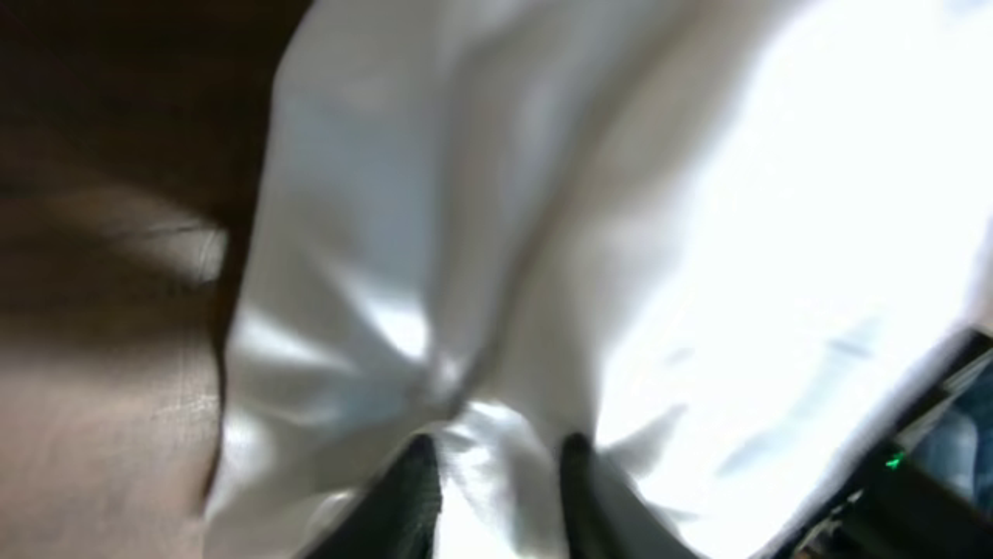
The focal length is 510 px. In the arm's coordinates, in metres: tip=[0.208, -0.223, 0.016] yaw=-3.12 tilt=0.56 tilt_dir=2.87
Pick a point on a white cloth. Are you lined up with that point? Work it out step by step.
White cloth: pixel (497, 460)
Spot straight below the gripper: (464, 411)
Error right in the picture ≈ 0.005 m
Error up in the picture ≈ -0.013 m
Picture right, in the arm's axes = (cos(yaw), sin(yaw)) = (cos(-3.12), sin(-3.12)) = (-1.000, -0.022)
Picture up, in the arm's axes = (-sin(yaw), cos(yaw)) = (0.022, -1.000)
Move = error right × picture right + error up × picture up = 0.005 × (-1.000, -0.022) + (-0.013) × (0.022, -1.000) = (-0.005, 0.013) m
New position = tip + move = (0.208, -0.223) + (-0.005, 0.013) = (0.203, -0.210) m
Length of the move = √((-0.005)² + 0.013²) = 0.014 m
Lined up (within 0.02 m)? 0.014 < 0.02, so yes
